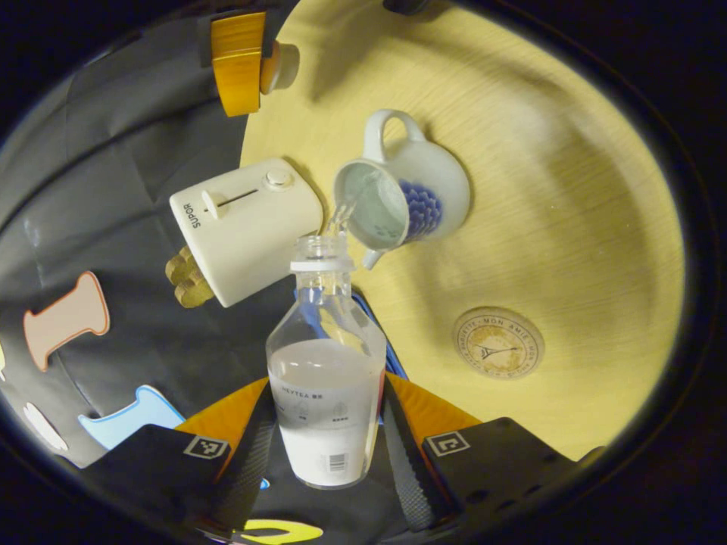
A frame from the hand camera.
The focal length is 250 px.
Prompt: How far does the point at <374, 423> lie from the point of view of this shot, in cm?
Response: 10.3

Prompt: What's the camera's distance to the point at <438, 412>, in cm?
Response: 8.7

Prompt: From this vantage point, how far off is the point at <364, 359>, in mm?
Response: 98

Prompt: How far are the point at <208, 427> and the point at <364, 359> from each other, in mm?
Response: 76

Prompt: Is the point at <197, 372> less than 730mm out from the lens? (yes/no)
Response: yes

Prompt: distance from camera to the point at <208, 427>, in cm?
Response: 6.3

